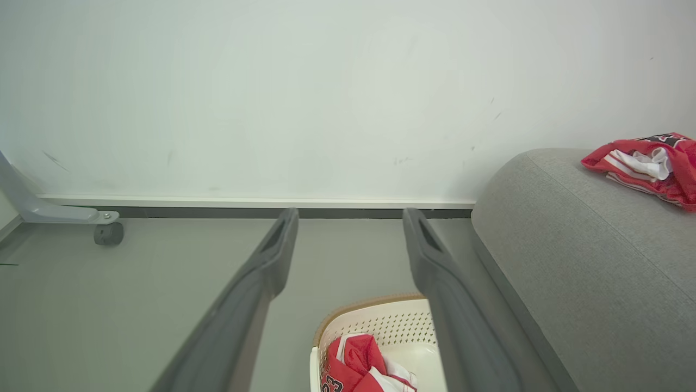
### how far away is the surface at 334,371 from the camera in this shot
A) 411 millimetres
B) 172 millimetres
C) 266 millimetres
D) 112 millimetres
A

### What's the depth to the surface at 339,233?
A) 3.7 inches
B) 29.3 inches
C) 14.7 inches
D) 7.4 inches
B

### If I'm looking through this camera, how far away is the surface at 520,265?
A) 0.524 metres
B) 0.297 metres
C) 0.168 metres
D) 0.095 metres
A

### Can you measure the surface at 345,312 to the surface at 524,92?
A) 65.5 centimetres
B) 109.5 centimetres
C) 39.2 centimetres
A

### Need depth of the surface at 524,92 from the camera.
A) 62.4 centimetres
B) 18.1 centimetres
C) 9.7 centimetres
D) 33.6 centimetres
A

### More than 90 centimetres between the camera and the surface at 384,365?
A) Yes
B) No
B

